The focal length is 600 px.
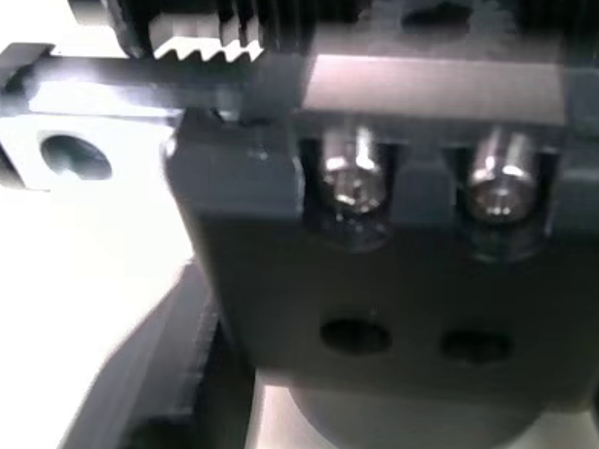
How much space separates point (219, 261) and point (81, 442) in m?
0.022

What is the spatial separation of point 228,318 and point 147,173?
0.017 metres

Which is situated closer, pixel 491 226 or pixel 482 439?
pixel 491 226

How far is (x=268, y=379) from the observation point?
71mm

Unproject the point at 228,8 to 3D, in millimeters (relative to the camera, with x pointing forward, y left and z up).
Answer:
(65, 8, 23)

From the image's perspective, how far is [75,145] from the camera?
2.58 inches

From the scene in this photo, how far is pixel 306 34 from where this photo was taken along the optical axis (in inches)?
2.73

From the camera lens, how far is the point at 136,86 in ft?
0.197

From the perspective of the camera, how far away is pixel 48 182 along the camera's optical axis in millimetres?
67

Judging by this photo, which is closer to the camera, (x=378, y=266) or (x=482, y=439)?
(x=378, y=266)

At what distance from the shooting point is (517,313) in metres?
0.054

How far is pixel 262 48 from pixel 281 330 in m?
0.032

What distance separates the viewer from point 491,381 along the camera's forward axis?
6.2cm

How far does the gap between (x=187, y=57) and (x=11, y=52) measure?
1.9 centimetres

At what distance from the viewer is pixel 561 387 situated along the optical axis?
61 mm

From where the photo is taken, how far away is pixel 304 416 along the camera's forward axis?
0.313ft

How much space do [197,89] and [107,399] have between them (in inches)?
1.29

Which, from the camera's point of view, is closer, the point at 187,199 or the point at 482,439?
the point at 187,199

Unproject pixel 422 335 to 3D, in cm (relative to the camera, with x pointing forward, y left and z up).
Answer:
(5.9, -1.2, -1.1)

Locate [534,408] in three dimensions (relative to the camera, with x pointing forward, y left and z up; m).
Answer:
(0.064, -0.026, -0.020)
